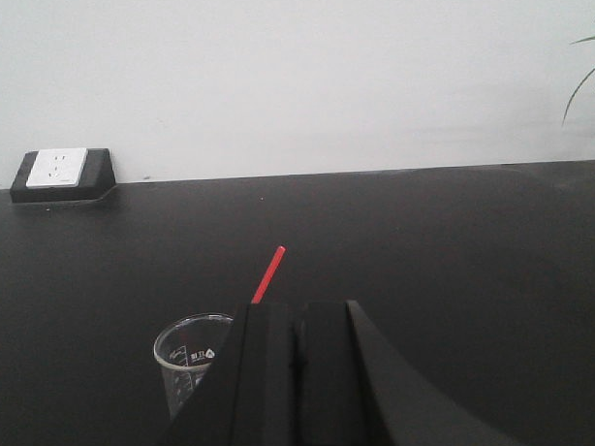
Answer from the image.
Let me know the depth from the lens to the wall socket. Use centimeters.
80.7 cm.
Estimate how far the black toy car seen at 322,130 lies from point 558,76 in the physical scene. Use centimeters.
I don't see any black toy car in this image.
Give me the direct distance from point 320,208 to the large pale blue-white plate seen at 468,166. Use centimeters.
I can't see the large pale blue-white plate here.
